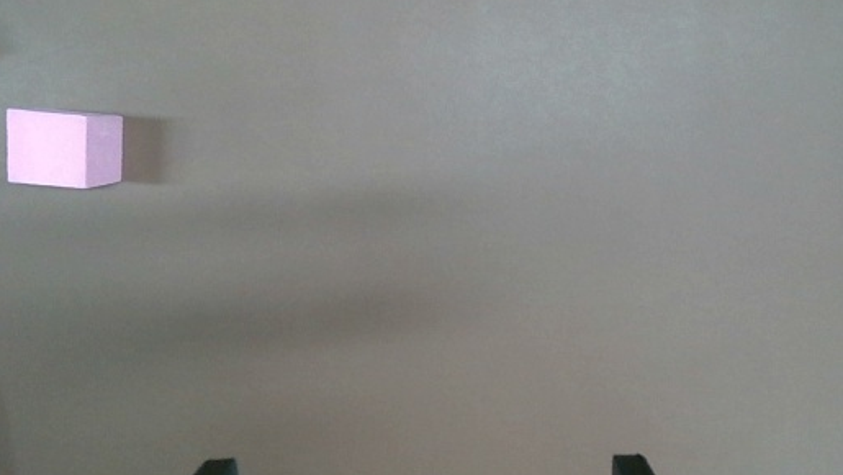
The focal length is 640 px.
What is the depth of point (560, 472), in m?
0.625
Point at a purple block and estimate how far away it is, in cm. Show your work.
Location: (58, 148)
Edges: (62, 185), (65, 112)
Size in the image = √((65 - 62)² + (185 - 112)²) = 73 px
Actual size ≈ 5.8 cm
Distance from the camera = focal length · actual size / size in the image = 640 · 5.8 / 73 = 50.8 cm
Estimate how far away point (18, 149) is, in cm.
49.6
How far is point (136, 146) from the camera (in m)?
0.559
